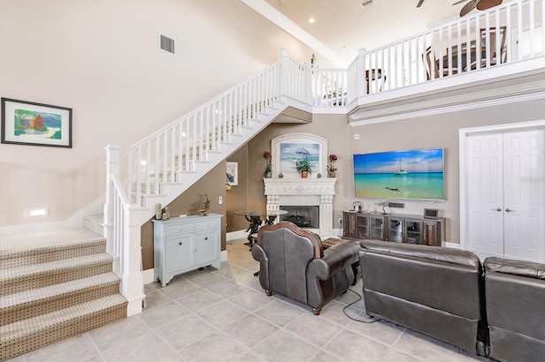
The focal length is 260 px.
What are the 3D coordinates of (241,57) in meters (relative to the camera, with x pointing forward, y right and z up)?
(6.59, -0.81, 3.18)

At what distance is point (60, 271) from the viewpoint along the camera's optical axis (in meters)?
2.79

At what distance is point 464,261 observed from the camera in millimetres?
2151

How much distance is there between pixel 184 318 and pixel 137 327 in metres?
0.47

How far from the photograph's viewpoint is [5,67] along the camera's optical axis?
131 inches

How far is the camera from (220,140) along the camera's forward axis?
4.63 meters

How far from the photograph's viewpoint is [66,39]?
12.4ft

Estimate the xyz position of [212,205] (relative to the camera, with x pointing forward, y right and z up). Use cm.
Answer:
(472, -110, -45)

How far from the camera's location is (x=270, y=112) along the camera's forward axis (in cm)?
555

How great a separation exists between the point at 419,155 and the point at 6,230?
7137 millimetres

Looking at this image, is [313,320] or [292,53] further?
[292,53]

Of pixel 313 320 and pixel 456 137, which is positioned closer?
pixel 313 320

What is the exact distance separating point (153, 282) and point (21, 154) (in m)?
2.54

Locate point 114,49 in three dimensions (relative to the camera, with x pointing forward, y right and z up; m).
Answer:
(4.32, -2.69, 2.23)

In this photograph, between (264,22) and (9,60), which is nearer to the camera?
(9,60)

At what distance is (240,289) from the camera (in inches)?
144

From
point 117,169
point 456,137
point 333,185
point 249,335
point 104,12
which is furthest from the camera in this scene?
point 333,185

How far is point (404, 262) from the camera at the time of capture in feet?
7.90

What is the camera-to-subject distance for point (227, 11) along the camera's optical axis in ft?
20.2

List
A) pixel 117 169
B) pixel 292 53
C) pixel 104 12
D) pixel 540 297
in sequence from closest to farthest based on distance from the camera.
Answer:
1. pixel 540 297
2. pixel 117 169
3. pixel 104 12
4. pixel 292 53

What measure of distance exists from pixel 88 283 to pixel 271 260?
2101 millimetres

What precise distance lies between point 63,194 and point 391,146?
6389mm

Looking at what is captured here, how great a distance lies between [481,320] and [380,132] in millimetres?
4721
